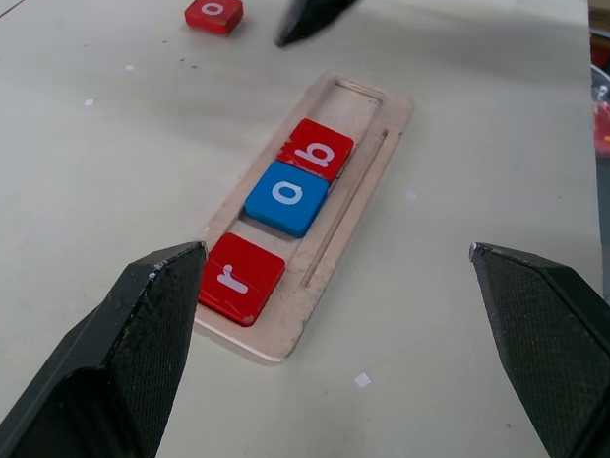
Order the point at (184,48) and the point at (326,309) by distance to the camera: which is closest?
The point at (326,309)
camera to the point at (247,276) distance pls
16.1 cm
What's the camera's distance to the point at (488,17)?
29.9 cm
Please determine how far apart the point at (122,193) and the point at (488,17) are.
29.6 cm
How big is the depth gap between the point at (334,69) and the point at (122,193)?
6.0 cm
Depth of the point at (235,204) from the viewer?
18.7 cm
dist the point at (235,204) to the point at (326,309)?
6.6 cm
